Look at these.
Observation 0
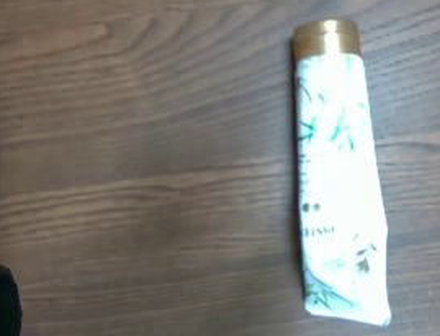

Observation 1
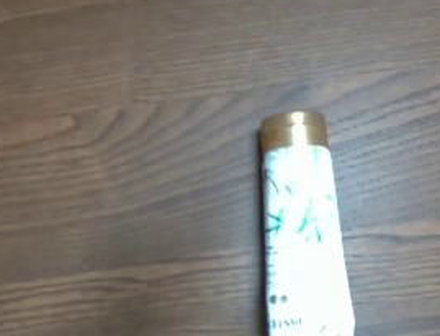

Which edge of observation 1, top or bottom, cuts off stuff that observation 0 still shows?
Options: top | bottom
bottom
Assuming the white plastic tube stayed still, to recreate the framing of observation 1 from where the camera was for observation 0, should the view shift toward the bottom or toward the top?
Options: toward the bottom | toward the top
toward the top
